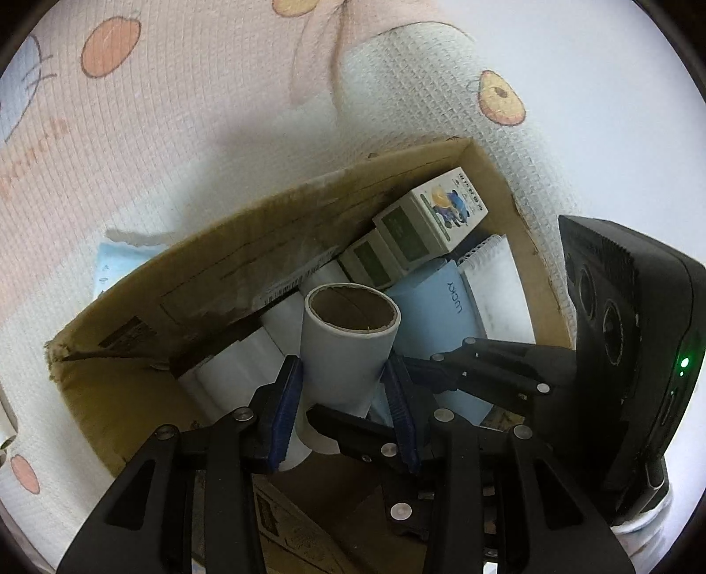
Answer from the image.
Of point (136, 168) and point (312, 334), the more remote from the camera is point (136, 168).
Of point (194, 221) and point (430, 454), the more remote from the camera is point (194, 221).
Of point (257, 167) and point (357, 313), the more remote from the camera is point (257, 167).
